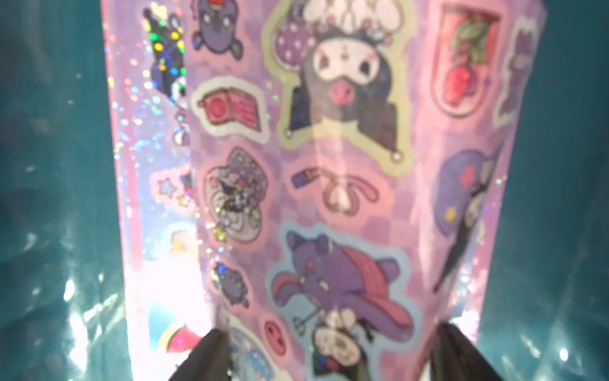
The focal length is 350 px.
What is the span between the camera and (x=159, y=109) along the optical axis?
0.08 meters

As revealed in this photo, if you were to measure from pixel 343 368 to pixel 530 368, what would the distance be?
0.186 feet

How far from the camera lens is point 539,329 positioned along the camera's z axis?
92 millimetres

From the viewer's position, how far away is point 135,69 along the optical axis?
7.8 cm

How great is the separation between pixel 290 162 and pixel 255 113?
0.037 feet

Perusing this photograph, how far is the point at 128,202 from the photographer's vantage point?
89 mm

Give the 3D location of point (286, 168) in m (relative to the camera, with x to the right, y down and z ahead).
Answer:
(-0.003, -0.004, 0.069)

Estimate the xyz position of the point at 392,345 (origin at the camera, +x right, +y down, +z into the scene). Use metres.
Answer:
(0.018, 0.029, 0.075)

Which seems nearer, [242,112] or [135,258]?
[242,112]

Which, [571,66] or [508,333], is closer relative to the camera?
[571,66]

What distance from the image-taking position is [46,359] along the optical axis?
102mm

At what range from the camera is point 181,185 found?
0.289 feet

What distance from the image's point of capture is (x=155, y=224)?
0.300 ft

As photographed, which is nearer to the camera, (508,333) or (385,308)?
(385,308)

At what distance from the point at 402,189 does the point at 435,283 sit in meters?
0.02

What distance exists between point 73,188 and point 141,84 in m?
0.03

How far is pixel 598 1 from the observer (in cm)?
6.3
